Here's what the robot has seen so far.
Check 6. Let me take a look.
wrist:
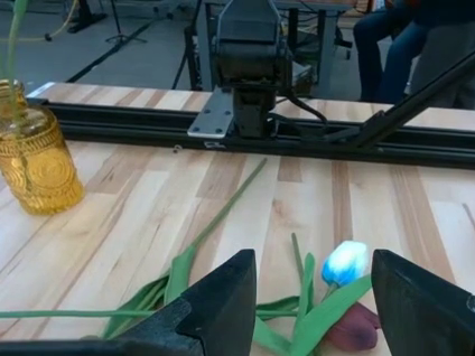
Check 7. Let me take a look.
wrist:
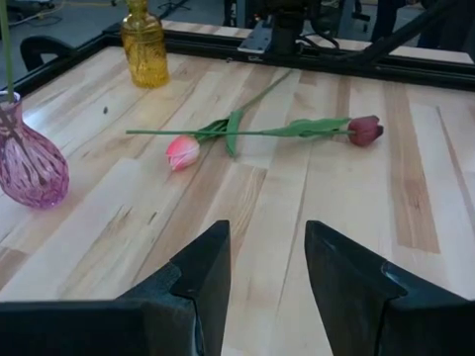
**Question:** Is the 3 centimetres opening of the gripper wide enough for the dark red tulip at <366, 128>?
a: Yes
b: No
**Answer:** b: No

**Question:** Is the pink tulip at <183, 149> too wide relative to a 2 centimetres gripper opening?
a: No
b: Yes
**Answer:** b: Yes

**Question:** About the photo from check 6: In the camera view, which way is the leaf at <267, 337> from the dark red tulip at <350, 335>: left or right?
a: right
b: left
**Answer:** b: left

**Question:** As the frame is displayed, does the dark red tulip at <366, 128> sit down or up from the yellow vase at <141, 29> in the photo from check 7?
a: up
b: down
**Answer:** b: down

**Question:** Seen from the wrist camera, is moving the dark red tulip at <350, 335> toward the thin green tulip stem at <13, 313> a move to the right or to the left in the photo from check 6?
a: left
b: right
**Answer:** a: left

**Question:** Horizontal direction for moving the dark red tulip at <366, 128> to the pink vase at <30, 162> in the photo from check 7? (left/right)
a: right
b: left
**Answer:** b: left

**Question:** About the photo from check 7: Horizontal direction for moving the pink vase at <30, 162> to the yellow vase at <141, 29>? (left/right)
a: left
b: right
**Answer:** b: right

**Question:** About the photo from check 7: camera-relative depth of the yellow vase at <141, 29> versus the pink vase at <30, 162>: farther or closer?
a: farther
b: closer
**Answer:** a: farther

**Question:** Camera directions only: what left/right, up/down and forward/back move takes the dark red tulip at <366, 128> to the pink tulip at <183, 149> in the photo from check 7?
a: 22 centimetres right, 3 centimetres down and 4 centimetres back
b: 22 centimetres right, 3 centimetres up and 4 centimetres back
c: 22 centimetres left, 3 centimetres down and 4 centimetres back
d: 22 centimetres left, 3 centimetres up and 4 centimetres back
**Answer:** c: 22 centimetres left, 3 centimetres down and 4 centimetres back

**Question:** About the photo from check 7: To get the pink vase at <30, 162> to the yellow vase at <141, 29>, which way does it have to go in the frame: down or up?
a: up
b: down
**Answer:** a: up

